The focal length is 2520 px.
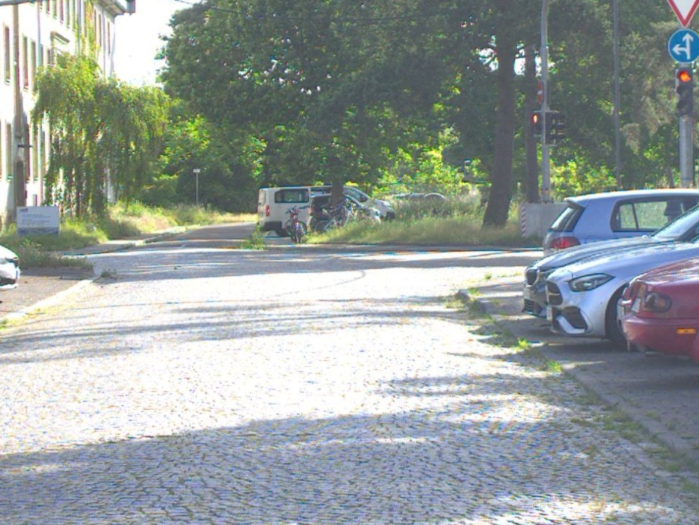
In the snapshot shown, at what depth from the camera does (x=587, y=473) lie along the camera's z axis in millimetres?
13737

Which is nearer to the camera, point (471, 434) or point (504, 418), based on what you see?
point (471, 434)

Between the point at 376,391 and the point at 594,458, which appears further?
the point at 376,391

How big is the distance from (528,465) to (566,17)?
52650 millimetres

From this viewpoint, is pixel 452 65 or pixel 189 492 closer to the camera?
pixel 189 492

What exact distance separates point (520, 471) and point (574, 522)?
1.98 metres

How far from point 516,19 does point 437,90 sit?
14.8ft

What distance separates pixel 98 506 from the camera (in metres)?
12.0

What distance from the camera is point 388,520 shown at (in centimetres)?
1150

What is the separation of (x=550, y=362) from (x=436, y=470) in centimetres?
932

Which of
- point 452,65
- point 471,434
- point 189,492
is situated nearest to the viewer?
point 189,492

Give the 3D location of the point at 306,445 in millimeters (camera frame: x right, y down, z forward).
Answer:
(-256, 1071, 14888)

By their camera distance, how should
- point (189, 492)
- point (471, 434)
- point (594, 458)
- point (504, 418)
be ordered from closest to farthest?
point (189, 492), point (594, 458), point (471, 434), point (504, 418)

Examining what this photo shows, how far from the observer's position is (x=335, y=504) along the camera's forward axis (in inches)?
477

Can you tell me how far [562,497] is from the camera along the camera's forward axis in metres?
12.7

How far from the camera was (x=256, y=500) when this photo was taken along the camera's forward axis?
484 inches

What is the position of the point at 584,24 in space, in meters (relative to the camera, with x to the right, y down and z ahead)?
(6.39, -6.41, 68.53)

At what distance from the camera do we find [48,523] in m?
11.4

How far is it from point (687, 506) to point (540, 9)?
62.3 meters

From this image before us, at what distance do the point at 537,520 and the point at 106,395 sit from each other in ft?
24.7

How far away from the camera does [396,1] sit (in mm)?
72037

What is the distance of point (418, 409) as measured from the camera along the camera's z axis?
57.5 ft

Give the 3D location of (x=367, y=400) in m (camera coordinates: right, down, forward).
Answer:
(0.13, 0.98, 18.05)
